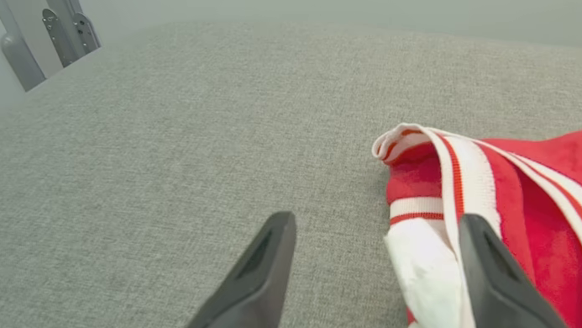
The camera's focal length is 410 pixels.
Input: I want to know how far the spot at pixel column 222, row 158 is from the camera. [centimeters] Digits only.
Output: 24.0
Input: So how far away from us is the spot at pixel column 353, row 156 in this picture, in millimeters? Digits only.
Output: 228
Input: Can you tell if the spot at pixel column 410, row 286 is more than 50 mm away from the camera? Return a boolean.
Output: true
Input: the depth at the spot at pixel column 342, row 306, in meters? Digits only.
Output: 0.159
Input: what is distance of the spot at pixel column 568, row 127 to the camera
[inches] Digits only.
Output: 9.0
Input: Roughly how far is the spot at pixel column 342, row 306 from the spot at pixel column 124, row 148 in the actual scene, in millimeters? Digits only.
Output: 167
